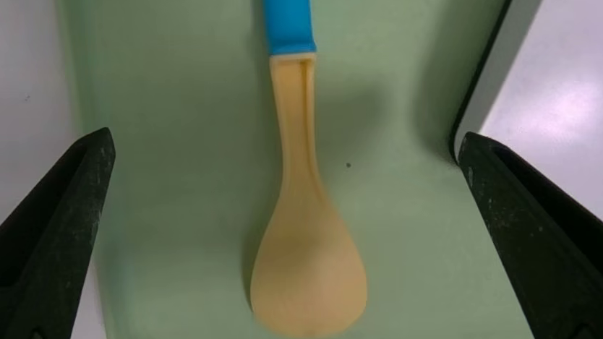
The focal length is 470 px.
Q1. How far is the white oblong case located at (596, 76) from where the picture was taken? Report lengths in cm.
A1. about 13.8 cm

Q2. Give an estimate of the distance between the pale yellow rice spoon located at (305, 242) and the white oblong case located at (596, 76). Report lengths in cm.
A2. about 9.9 cm

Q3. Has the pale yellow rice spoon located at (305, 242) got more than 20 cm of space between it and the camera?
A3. no

